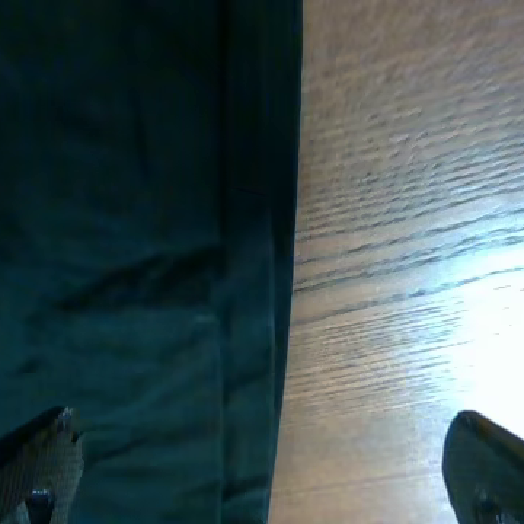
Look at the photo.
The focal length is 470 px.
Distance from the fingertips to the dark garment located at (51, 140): 9.5 centimetres.
